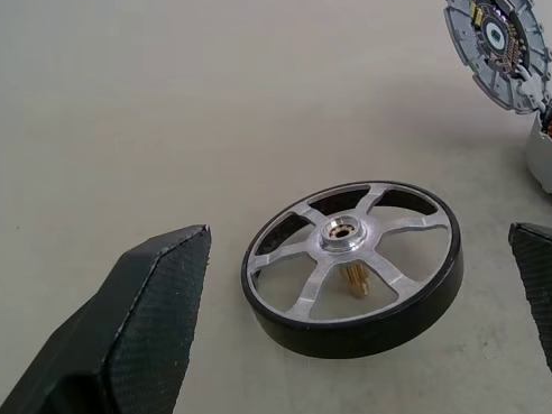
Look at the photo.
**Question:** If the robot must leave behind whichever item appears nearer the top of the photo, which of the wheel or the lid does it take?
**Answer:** The wheel.

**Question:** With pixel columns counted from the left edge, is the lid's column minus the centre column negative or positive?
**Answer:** Positive.

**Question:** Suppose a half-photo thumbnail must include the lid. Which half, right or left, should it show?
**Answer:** Right.

